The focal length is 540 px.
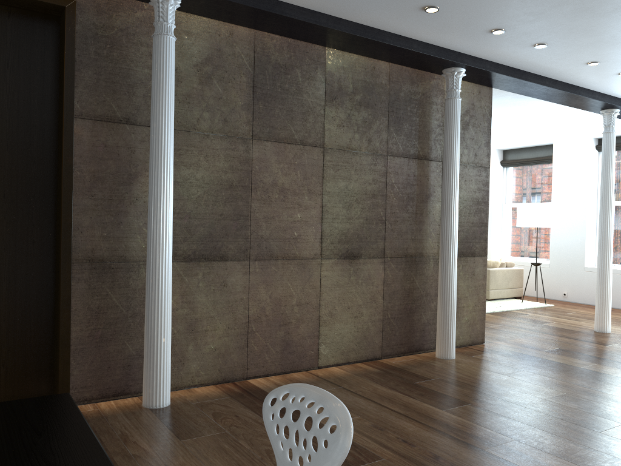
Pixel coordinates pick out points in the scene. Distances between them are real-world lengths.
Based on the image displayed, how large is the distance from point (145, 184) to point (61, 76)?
93 centimetres

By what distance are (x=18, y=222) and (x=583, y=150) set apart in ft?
30.4

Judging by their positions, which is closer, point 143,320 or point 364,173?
point 143,320

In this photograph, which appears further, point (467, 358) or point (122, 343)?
point (467, 358)

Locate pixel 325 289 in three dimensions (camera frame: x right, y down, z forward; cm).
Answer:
(14, 51, 490)

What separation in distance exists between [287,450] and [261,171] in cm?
320

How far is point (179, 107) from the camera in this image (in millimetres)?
4109

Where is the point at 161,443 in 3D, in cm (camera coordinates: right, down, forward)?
(-88, 124, 316)

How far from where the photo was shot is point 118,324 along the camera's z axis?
3.91 metres

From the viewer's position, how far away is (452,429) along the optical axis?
11.5 ft

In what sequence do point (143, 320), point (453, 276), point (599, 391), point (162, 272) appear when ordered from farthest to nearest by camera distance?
point (453, 276)
point (599, 391)
point (143, 320)
point (162, 272)

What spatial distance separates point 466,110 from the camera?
5.86 meters

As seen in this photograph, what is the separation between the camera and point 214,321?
14.1ft

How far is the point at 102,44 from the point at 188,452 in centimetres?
279

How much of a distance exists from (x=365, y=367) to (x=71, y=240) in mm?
2776

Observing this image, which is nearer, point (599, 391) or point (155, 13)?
point (155, 13)

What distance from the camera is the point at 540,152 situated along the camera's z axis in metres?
10.7

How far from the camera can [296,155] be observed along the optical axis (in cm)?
469

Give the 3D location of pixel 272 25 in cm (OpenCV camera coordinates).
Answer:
(-30, -166, 429)

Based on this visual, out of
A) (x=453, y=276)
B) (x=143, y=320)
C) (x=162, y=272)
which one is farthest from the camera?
(x=453, y=276)

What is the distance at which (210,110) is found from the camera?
13.9 ft

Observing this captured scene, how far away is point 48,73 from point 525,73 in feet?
15.1

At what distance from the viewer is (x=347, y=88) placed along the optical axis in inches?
196
